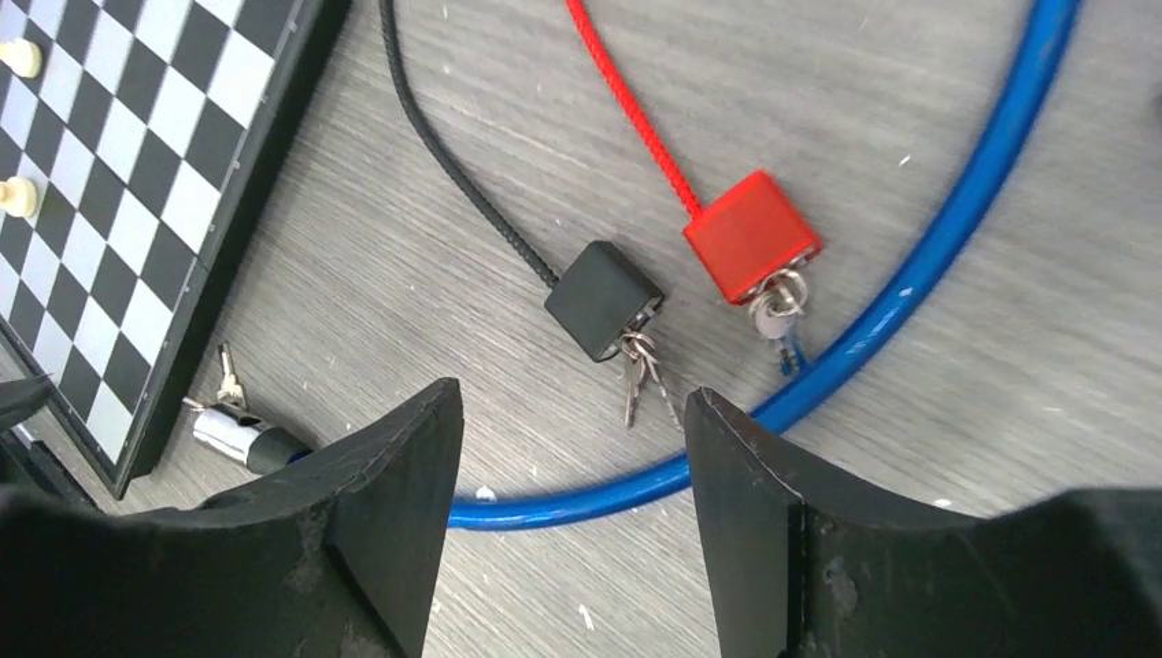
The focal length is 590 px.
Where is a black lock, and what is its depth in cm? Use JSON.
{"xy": [603, 302], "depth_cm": 20.9}
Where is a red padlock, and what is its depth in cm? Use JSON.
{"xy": [752, 239], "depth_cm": 18.6}
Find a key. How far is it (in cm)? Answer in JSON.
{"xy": [232, 394], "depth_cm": 32.0}
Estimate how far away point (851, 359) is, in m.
0.18
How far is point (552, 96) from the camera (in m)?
0.23
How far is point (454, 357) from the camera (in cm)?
26.0
